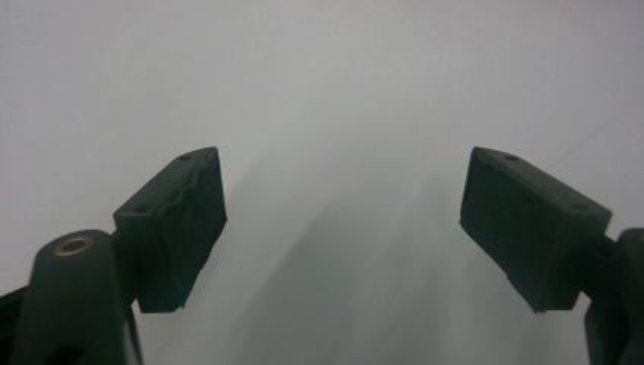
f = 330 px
Of pixel (251, 15) and pixel (509, 49), the one in front from the camera's view is pixel (509, 49).
Between pixel (381, 239) and pixel (538, 49), the one that comes first in depth is pixel (381, 239).
Looking at pixel (196, 15) and pixel (482, 301), the camera sits closer to pixel (482, 301).
The camera sees pixel (549, 96) at a depth of 14.4 cm.
The direct distance between pixel (482, 301) and pixel (251, 15) works out to 19.2 cm.
Pixel (549, 96) and pixel (381, 239) are 10.0 cm apart.
